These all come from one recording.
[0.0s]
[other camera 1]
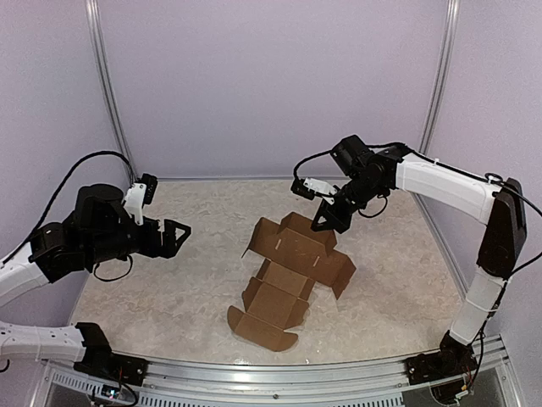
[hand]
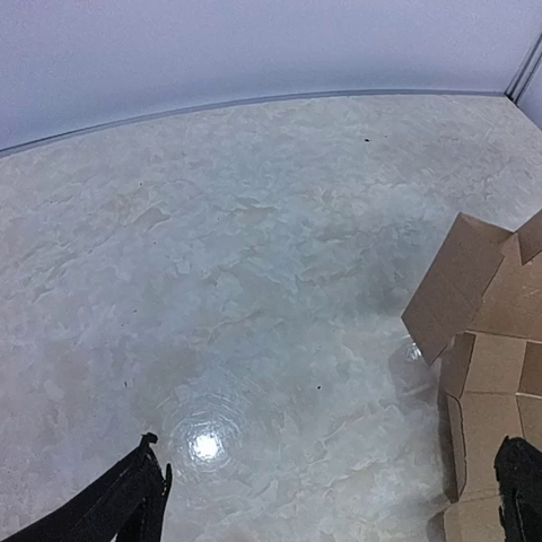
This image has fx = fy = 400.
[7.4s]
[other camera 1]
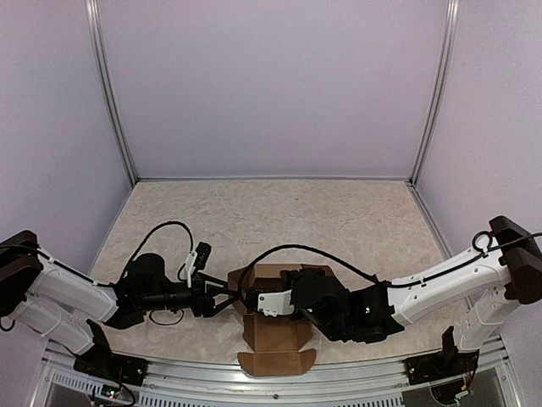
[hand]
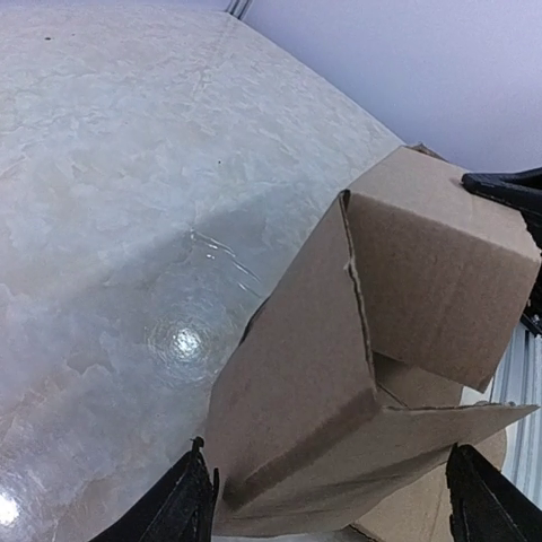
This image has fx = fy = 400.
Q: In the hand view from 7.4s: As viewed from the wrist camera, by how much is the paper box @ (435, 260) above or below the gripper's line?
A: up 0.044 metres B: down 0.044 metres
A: A
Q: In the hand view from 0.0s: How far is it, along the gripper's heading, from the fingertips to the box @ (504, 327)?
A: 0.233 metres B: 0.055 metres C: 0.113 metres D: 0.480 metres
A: A
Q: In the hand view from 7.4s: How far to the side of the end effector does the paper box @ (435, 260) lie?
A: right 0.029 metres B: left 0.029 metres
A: A
